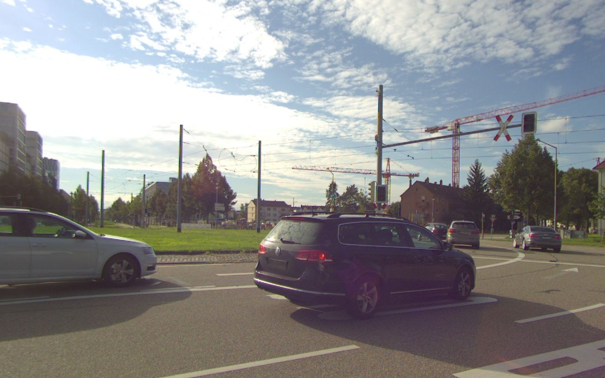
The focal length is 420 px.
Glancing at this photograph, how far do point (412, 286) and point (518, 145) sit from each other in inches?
1939

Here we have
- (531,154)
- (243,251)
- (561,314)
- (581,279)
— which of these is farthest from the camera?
(531,154)

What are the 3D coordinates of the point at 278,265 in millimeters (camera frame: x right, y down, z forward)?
(-300, 932, 5242)

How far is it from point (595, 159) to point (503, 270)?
257ft

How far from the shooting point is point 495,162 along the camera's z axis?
169 feet

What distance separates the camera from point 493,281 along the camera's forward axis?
32.5ft

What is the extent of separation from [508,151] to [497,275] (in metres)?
43.3

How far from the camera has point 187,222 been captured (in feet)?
208

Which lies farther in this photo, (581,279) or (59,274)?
(581,279)

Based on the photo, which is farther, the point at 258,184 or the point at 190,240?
the point at 258,184

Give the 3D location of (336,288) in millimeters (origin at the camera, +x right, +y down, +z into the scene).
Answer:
(472, 1327, 5738)

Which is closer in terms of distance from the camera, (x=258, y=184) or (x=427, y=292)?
(x=427, y=292)

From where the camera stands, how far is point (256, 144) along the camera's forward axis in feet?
135

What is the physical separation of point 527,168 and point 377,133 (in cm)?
3117

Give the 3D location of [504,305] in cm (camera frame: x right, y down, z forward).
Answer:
(344, 192, 708)

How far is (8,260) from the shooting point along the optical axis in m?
6.89

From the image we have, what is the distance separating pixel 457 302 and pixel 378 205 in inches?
652

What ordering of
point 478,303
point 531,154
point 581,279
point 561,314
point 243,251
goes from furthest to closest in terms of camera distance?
1. point 531,154
2. point 581,279
3. point 478,303
4. point 561,314
5. point 243,251

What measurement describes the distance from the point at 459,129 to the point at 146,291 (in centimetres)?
1883

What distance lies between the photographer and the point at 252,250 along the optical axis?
17.8 ft

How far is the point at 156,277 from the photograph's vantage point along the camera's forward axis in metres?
8.98

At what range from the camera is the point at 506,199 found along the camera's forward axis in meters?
50.6

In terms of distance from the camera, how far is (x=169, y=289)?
763cm
